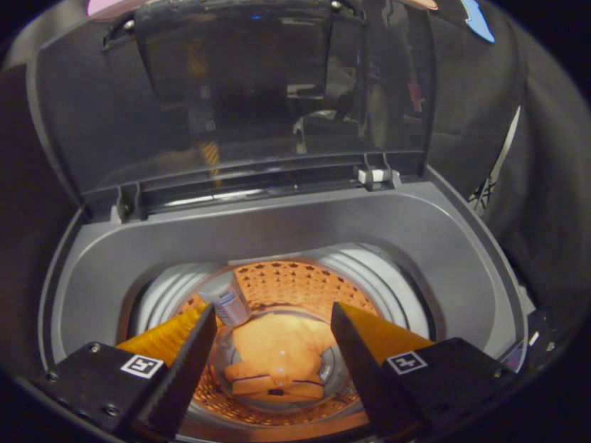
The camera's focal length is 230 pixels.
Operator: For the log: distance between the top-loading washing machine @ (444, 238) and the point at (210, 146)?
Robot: 21.1cm
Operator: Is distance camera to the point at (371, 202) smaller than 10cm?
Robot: nope
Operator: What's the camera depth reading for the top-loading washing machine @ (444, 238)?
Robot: 17.3cm
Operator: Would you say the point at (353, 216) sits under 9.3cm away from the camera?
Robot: nope
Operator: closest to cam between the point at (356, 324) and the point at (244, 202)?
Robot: the point at (356, 324)
